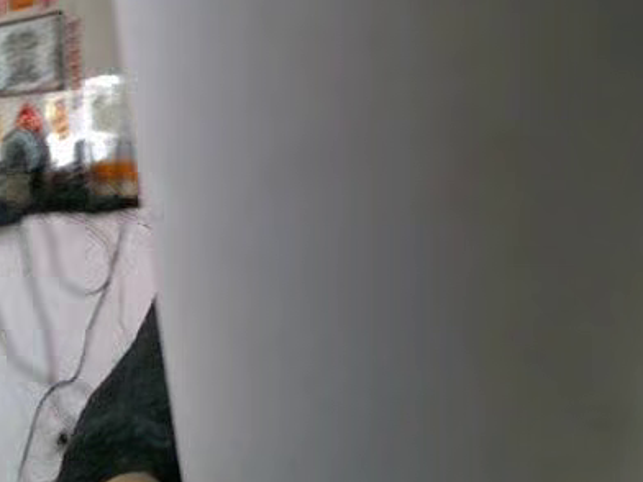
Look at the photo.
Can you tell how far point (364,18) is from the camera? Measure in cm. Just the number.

4.4

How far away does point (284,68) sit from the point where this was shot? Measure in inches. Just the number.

1.8

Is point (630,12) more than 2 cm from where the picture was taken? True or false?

True

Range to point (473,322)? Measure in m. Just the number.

0.052

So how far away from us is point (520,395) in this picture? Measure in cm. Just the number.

5.6

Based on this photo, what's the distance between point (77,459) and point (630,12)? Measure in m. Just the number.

0.066

